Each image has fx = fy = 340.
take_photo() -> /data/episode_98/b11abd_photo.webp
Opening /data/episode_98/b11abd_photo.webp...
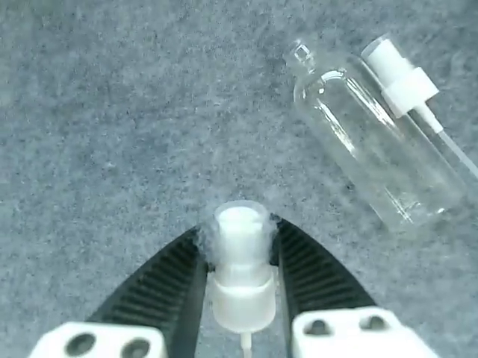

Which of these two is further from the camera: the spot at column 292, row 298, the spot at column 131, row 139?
The spot at column 131, row 139

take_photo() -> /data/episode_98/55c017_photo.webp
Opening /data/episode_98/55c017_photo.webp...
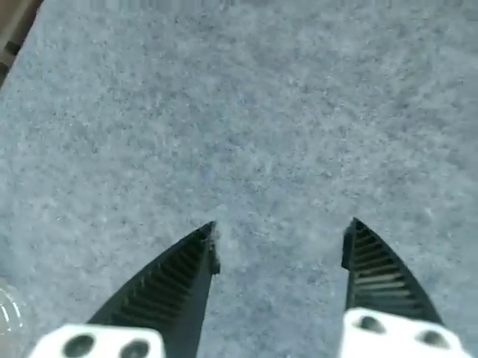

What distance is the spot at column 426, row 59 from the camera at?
7.1 inches

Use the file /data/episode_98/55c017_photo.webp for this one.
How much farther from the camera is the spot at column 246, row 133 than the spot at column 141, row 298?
4.6 inches

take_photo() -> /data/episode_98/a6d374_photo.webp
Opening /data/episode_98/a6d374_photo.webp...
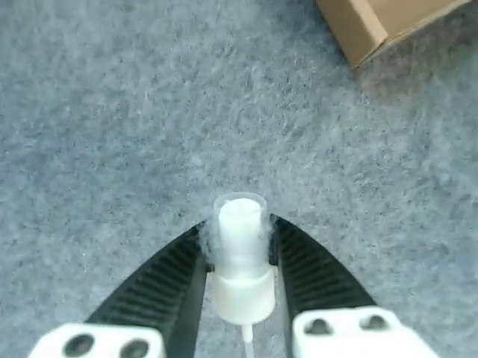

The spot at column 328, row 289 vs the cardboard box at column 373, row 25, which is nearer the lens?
The spot at column 328, row 289

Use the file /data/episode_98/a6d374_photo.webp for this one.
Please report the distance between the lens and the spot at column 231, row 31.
7.0 inches

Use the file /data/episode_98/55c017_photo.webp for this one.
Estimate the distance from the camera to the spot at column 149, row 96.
8.8 inches

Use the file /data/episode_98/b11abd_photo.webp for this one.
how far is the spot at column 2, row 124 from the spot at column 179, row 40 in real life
6.2 inches

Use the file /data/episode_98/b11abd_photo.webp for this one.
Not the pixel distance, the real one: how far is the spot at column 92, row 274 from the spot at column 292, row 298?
8.1 inches

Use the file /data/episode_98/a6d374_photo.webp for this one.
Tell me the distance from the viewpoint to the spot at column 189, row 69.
7.1 inches

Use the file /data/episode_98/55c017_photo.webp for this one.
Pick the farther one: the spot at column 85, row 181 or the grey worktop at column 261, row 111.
The spot at column 85, row 181

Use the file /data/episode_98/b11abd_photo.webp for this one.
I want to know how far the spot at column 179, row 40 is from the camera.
8.7 inches

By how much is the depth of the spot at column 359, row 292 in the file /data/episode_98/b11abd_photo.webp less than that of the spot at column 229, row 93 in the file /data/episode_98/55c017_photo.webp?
4.8 inches

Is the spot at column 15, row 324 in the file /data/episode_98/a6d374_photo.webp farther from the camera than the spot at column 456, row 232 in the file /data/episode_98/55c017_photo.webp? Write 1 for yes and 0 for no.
1

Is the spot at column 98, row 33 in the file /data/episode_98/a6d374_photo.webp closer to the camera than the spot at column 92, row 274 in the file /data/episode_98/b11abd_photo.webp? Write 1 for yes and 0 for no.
1

